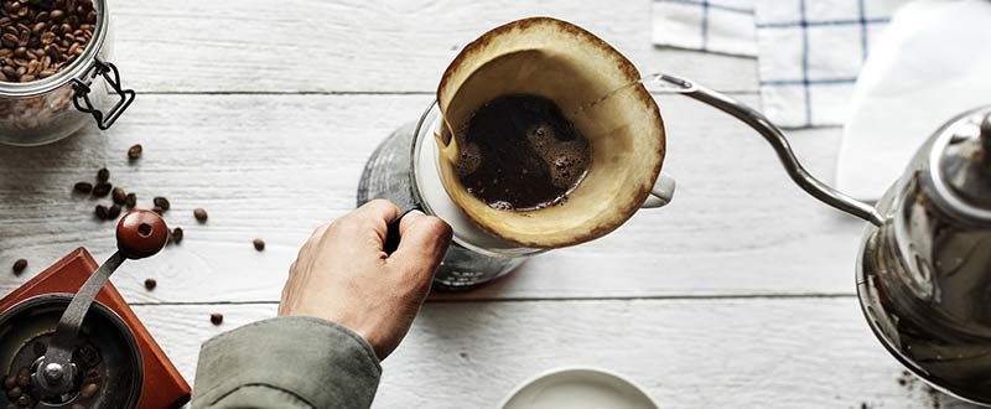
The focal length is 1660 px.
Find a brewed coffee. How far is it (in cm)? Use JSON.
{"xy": [520, 153], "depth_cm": 92.5}
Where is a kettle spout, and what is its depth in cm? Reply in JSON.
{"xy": [776, 145], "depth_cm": 83.2}
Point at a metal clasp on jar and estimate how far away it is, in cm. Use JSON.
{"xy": [113, 83], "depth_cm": 97.8}
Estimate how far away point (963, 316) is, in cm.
73.0
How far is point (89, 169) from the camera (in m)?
1.049
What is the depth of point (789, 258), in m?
1.089
